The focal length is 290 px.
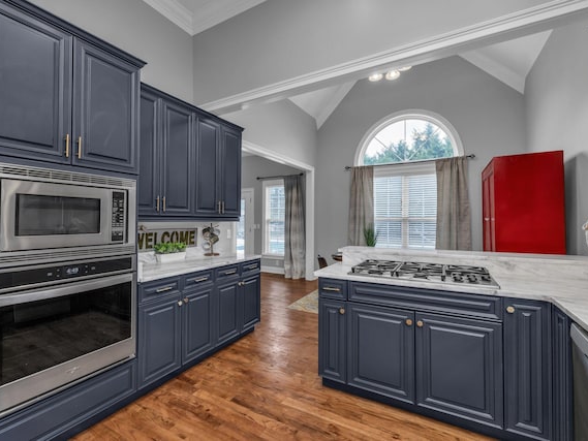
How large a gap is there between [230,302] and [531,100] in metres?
5.01

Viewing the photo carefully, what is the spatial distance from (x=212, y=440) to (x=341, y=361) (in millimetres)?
1023

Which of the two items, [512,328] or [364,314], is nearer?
[512,328]

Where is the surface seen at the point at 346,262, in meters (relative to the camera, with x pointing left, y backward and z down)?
(-0.51, -2.82, 0.41)

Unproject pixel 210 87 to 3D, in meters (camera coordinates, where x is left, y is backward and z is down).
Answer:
(0.91, -3.10, -1.45)

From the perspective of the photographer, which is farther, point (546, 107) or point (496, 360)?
point (546, 107)

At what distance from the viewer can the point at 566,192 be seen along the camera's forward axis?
298 centimetres

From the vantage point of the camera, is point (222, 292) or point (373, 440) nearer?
point (373, 440)

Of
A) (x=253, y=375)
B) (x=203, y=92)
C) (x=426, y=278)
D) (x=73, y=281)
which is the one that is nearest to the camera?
(x=73, y=281)

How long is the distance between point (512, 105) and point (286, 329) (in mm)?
5040

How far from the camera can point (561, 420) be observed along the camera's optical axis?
63.5 inches

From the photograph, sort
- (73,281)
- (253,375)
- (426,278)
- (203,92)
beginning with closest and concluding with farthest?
(73,281) < (426,278) < (253,375) < (203,92)

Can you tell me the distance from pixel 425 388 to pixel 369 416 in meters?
0.42

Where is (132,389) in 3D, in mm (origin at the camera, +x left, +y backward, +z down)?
(1162, -2038, 1220)

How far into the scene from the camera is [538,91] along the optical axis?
3.86m

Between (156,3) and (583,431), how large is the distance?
174 inches

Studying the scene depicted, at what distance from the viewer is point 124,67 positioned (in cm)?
199

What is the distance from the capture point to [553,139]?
3347 millimetres

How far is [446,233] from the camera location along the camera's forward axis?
5194 millimetres

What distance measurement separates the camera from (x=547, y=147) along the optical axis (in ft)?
11.7

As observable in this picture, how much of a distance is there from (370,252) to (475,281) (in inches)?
38.2

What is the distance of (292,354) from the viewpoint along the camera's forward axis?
2.88m

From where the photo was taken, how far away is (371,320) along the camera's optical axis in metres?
2.13
